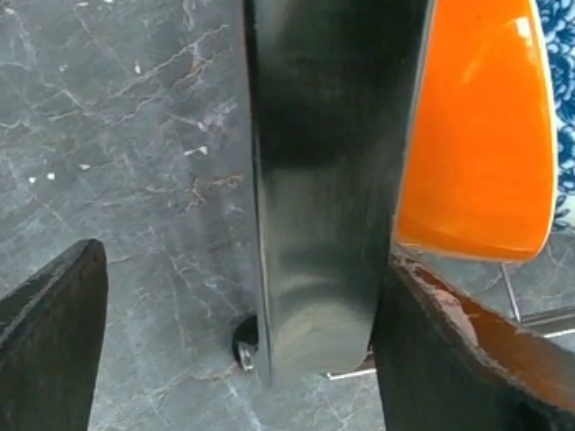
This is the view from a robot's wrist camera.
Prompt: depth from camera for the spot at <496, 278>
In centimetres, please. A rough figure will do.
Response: 29

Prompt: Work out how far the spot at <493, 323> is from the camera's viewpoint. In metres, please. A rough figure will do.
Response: 0.10

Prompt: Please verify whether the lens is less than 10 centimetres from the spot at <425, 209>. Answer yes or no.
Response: no

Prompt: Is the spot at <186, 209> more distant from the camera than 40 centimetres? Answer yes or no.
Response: no

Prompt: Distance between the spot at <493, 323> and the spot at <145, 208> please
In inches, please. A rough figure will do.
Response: 8

